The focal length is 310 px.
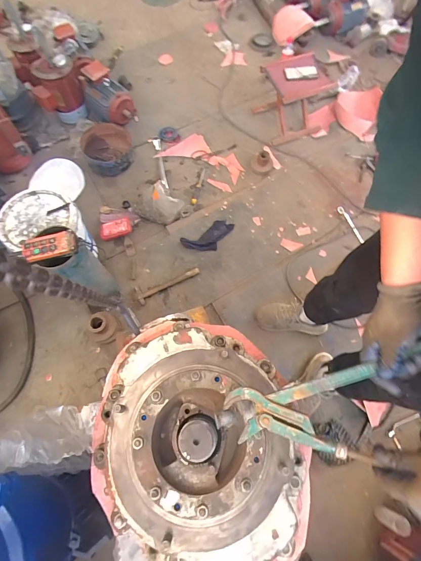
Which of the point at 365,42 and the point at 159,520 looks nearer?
the point at 159,520

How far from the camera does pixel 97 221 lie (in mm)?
1464

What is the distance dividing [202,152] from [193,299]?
2.632 feet

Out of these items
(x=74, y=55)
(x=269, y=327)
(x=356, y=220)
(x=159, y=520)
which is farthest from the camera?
(x=74, y=55)

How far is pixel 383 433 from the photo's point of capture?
1.156 metres

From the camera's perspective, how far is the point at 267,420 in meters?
0.513

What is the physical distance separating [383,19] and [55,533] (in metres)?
3.049

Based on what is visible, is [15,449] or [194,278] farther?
[194,278]

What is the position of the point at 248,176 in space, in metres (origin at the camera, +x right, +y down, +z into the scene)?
(0.198, -0.541, 1.600)

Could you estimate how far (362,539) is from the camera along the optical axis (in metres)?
1.026

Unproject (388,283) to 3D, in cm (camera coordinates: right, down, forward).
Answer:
(26.1, 0.4, 45.4)

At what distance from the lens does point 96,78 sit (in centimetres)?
155.6

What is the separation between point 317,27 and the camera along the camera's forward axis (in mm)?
1967

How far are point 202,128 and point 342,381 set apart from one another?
156.0 centimetres

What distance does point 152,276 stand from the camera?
1369mm

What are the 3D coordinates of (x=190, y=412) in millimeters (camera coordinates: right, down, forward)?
(-40, 258, 603)

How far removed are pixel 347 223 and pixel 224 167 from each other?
668 millimetres

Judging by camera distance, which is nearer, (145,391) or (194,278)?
(145,391)

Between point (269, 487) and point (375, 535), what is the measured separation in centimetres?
81.8

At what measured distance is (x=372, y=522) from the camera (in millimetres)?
1065

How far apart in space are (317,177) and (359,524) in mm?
1454

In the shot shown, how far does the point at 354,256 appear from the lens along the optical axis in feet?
2.437

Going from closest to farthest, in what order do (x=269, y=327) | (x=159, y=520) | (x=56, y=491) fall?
(x=159, y=520)
(x=56, y=491)
(x=269, y=327)
